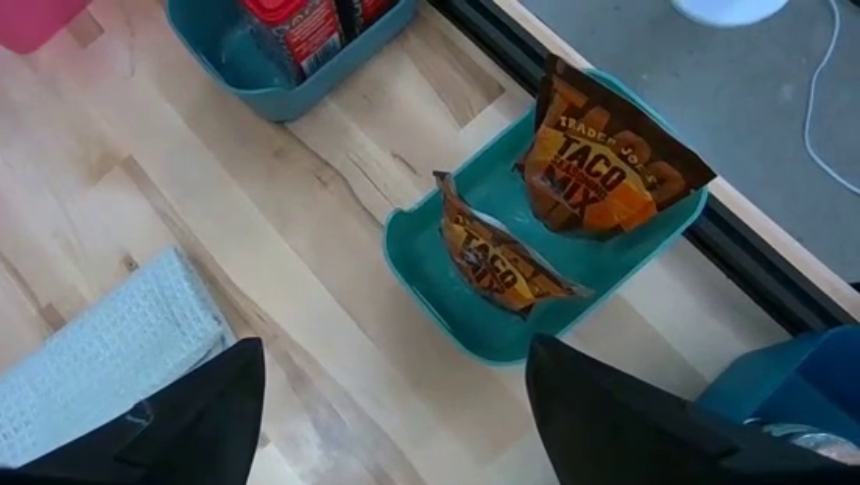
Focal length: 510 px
If the brown packet at (608, 169) slid a bit rightward in the camera's view, would the room between it and the gripper become smaller or larger?
larger
Coming at the brown packet at (608, 169) from the side nearest the gripper: is that from the left or right in the image?
left
